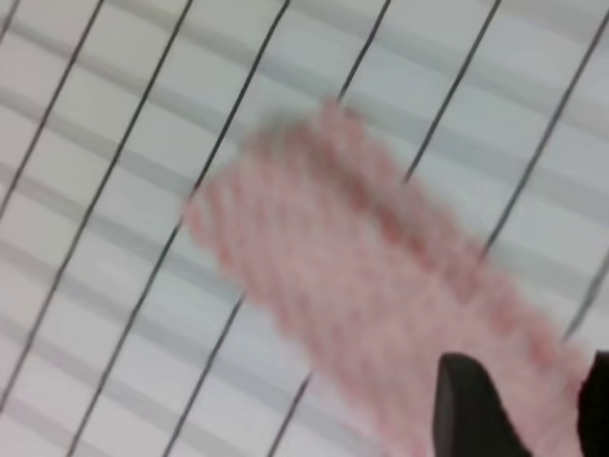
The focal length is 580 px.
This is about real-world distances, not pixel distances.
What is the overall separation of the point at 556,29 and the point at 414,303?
0.146m

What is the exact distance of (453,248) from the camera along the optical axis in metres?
0.281

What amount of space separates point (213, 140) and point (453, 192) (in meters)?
0.125

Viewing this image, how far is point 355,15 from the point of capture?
11.48 inches

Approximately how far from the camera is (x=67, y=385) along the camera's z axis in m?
0.301

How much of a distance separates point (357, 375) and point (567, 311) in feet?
0.334

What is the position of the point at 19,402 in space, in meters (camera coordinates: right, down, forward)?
(-0.144, 0.082, 0.305)

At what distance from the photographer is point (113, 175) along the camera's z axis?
0.308 metres

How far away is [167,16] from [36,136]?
0.095m

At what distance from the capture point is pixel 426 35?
0.285 m

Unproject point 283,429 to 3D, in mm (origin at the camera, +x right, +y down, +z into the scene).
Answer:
(-5, 89, 280)

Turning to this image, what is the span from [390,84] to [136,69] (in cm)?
13.5

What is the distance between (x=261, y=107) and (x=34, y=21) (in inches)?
5.13

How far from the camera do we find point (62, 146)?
0.313 m

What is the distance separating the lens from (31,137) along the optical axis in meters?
0.314

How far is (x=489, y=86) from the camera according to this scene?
0.280m

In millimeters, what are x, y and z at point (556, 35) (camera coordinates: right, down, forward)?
(124, -99, 276)

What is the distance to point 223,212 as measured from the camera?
299 millimetres
